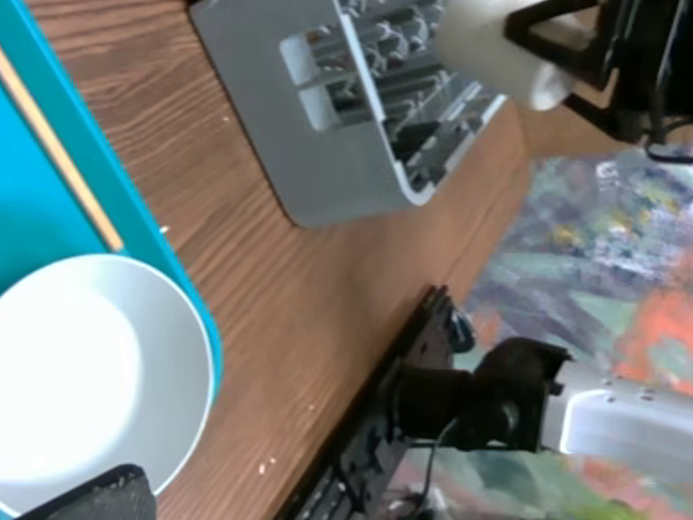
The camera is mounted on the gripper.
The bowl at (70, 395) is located 0.267 m from the end effector's fingertips.
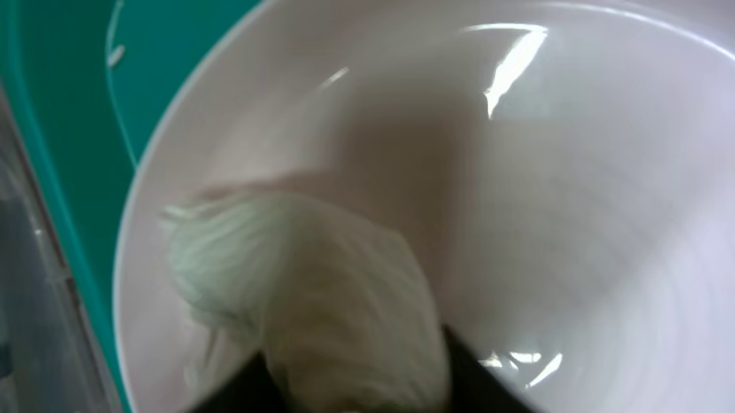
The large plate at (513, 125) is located 0.064 m from the end effector's fingertips.
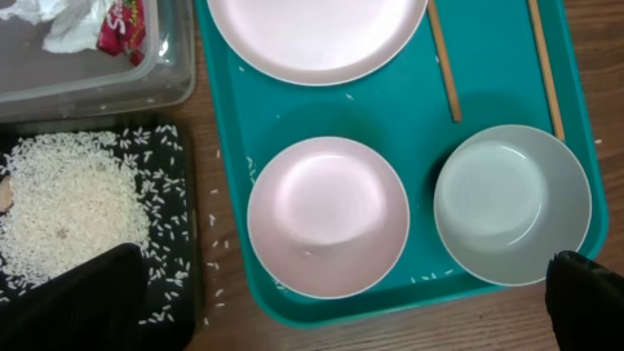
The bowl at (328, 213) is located 0.254 m from the end effector's fingertips.
